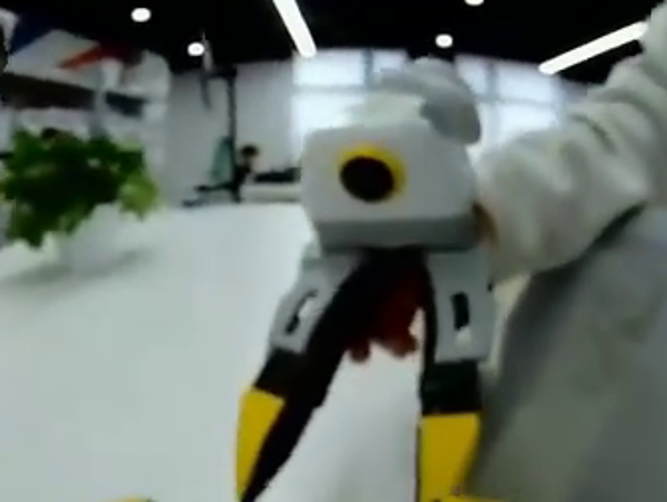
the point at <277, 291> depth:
24 in
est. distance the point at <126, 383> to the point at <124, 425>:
3 in
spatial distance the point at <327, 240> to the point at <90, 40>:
177 in
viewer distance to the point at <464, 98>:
7 in
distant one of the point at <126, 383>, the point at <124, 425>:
the point at <126, 383>
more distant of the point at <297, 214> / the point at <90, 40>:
the point at <90, 40>
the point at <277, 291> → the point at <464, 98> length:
19 in
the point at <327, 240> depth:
8 in
